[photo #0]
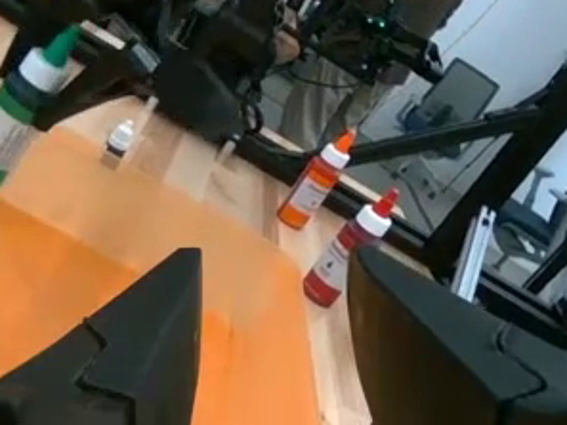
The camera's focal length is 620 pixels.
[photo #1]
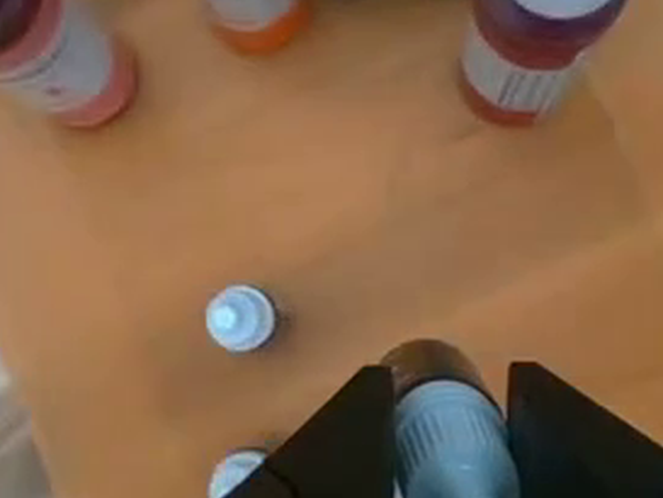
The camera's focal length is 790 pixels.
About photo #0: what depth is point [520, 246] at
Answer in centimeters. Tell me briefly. The camera is separated from point [520, 246] by 362.8 cm.
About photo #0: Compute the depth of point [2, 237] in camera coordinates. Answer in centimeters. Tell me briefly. Point [2, 237] lies at roughly 38.1 cm from the camera.
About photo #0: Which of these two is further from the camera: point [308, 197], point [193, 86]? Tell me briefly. Of point [308, 197] and point [193, 86], the more distant from the viewpoint is point [308, 197].
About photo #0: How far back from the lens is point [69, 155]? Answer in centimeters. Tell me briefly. The camera is separated from point [69, 155] by 40.3 cm.
